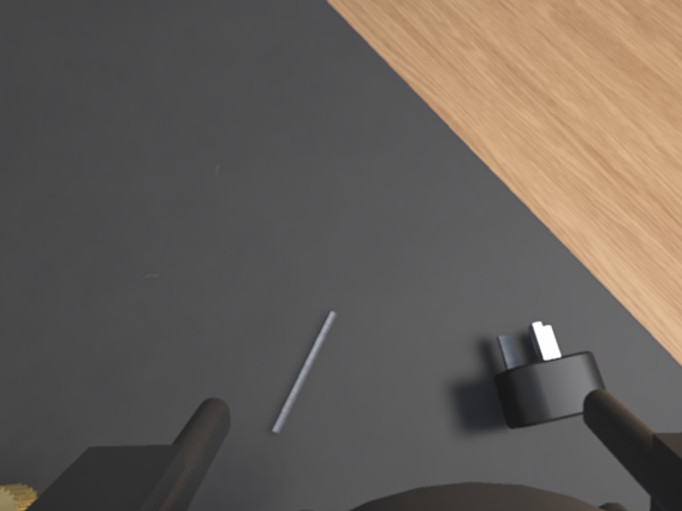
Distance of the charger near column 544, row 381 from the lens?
About 9 inches
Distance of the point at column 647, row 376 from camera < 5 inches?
Nope
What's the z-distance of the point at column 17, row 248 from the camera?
About 12 inches
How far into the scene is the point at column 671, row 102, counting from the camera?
About 47 inches
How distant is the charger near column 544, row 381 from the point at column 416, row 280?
About 3 inches
